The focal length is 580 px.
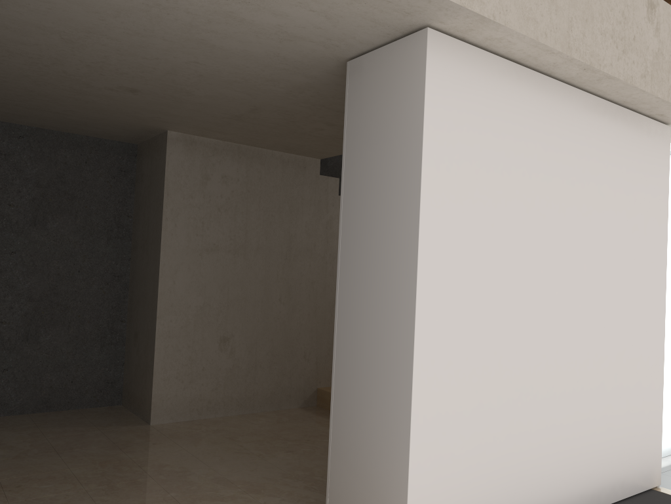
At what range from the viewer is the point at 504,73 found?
296 cm

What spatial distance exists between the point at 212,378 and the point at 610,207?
11.6 feet

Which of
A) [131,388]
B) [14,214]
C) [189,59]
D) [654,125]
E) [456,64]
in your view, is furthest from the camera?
[131,388]

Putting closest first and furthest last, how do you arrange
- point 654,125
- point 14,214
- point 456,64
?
point 456,64 < point 654,125 < point 14,214

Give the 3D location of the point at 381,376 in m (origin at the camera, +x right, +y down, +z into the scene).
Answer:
(0.22, 0.59, 2.75)

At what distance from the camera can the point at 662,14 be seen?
352 cm

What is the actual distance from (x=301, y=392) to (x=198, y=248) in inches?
70.6

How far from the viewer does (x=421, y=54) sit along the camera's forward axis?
8.73ft

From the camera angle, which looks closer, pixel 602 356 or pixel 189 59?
pixel 189 59

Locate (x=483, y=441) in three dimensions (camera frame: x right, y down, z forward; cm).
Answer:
(73, 93, 286)

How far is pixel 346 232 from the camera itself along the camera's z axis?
3031 millimetres

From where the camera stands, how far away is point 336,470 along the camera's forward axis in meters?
2.98

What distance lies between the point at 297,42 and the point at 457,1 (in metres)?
0.86

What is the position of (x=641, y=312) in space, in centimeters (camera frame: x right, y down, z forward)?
(201, 39, 381)

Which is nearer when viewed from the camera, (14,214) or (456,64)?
(456,64)

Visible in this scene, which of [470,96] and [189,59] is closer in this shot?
[470,96]

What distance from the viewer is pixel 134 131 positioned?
508 cm

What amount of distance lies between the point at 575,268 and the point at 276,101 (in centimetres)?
219

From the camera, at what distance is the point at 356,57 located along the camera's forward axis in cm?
309

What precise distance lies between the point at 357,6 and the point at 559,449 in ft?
8.40

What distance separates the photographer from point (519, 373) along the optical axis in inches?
119

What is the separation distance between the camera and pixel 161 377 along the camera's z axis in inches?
194

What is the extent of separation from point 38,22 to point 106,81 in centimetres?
87
